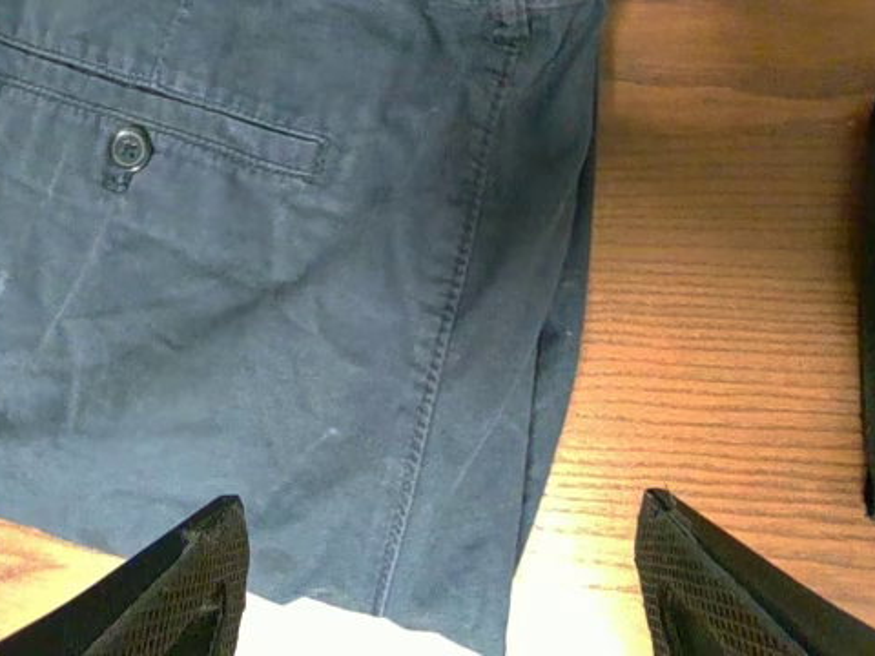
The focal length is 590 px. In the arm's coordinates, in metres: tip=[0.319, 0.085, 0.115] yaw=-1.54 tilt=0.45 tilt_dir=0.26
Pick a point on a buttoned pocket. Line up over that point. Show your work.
Buttoned pocket: at (133, 148)
Going straight down, the gripper lands at: (475, 422)
Gap right in the picture ~ -0.136 m
Gap up in the picture ~ 0.106 m
Picture right, in the arm's axes = (cos(yaw), sin(yaw)) = (cos(-1.54), sin(-1.54)) = (0.031, -1.000)
Picture up, in the arm's axes = (-sin(yaw), cos(yaw)) = (1.000, 0.031)
Move = gap right * picture right + gap up * picture up = -0.136 * (0.031, -1.000) + 0.106 * (1.000, 0.031) = (0.102, 0.139) m
New position = tip + move = (0.319, 0.085) + (0.102, 0.139) = (0.421, 0.224) m
Distance to move = sqrt(0.102**2 + 0.139**2) = 0.172 m
Lined up before the move (within 0.02 m)? 0.172 >= 0.02, so no
